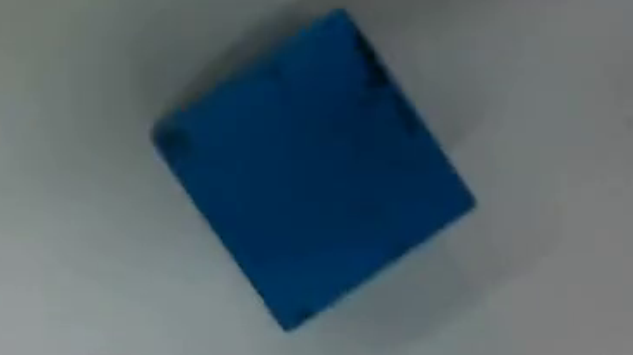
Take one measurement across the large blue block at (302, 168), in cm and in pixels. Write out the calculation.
Physical size ≈ 4.9 cm
Endpoints: (213, 229), (405, 98)
Size in pixels = sqrt((405 - 213)^2 + (229 - 98)^2) = 232 px
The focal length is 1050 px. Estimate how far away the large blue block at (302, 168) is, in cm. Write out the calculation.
Depth = focal length * physical size / size in pixels = 1050 * 4.9 / 232 = 22.2 cm
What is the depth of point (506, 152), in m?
0.266
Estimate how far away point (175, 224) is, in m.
0.264
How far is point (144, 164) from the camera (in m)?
0.263
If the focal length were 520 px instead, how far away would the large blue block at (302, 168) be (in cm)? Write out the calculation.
Depth = focal length * physical size / size in pixels = 520 * 4.9 / 232 = 11.0 cm
